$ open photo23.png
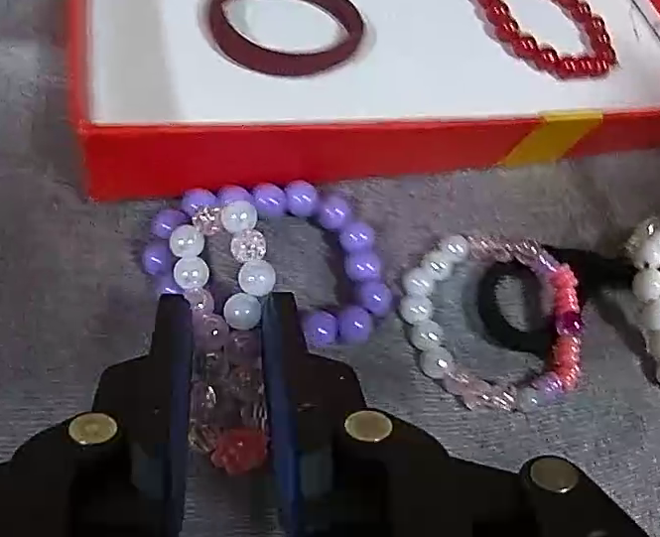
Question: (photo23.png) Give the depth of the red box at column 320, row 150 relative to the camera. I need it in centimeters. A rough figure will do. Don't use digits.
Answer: fifteen centimetres

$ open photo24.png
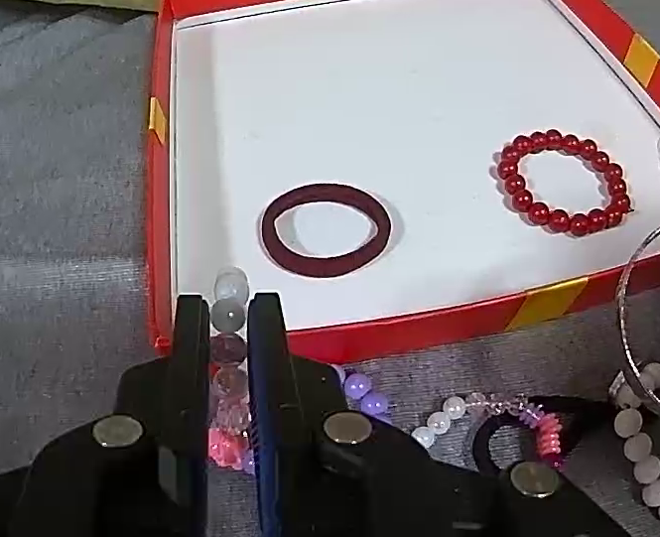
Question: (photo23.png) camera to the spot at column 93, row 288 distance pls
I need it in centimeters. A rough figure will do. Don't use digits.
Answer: fourteen centimetres

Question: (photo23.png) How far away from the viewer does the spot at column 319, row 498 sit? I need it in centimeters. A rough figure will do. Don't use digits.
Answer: eight centimetres

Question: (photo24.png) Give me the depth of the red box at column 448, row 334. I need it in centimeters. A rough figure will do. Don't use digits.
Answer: twenty-two centimetres

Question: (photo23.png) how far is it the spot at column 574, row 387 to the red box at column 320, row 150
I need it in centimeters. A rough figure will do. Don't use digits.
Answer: ten centimetres

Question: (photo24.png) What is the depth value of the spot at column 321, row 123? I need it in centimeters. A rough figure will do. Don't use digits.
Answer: thirty centimetres

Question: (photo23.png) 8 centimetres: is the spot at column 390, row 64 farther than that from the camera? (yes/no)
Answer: yes

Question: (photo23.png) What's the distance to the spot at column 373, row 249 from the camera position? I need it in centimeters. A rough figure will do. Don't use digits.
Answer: sixteen centimetres

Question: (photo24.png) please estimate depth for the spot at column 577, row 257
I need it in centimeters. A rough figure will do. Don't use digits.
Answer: twenty-four centimetres

